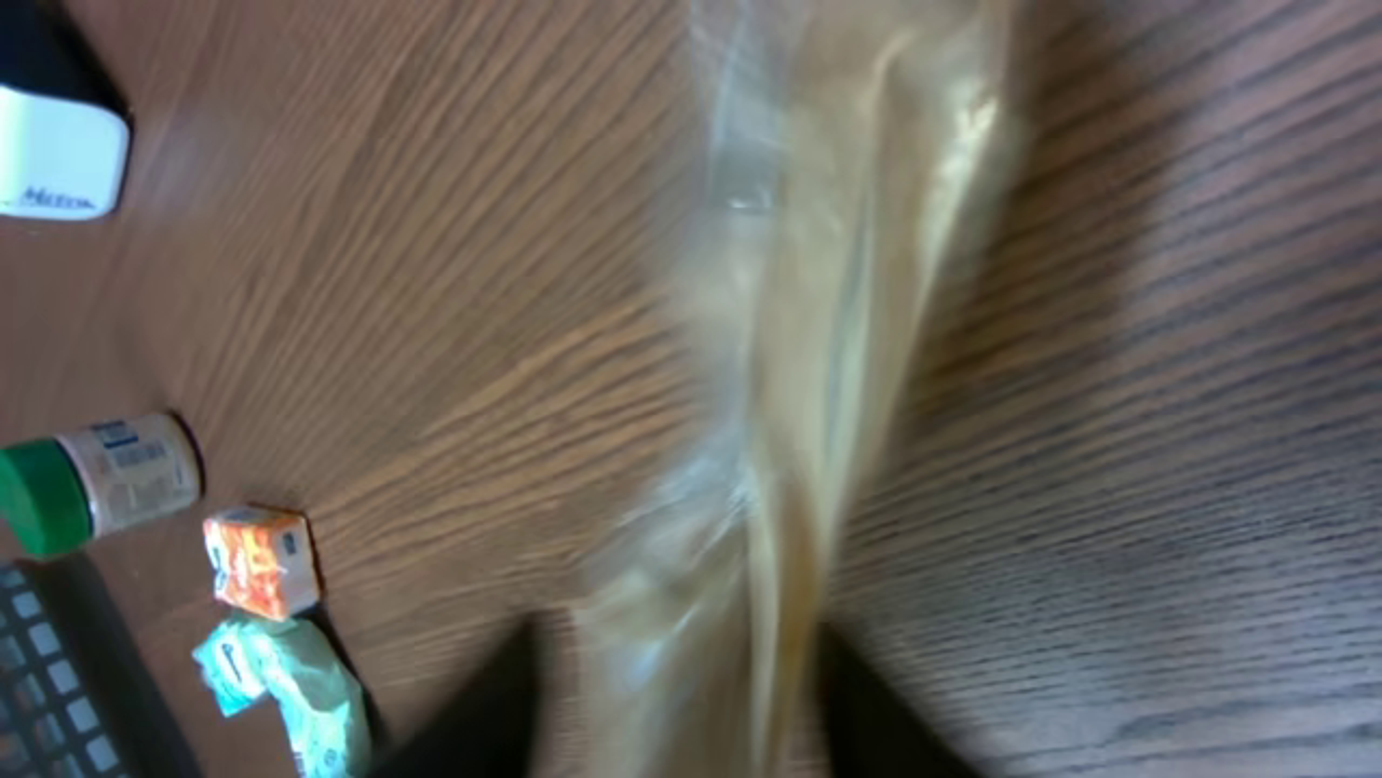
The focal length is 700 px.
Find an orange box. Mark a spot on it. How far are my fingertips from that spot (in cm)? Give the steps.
Where the fingertips would meet: pixel (683, 643), depth ≈ 9.5 cm
Orange box: pixel (255, 537), depth ≈ 37.3 cm
Forward = object depth - fingertip depth = 37.3 - 9.5 = 27.8 cm
Right of the fingertips ≈ -23.0 cm
Down from the fingertips ≈ 4.6 cm
Total distance = √(forward² + right² + down²) = √(27.8² + (-23.0)² + 4.6²) = 36.4 cm
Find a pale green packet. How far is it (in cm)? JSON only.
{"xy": [262, 658], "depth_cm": 40.3}
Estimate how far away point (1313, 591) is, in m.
0.147
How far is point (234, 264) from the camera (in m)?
0.362
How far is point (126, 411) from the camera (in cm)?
50.0
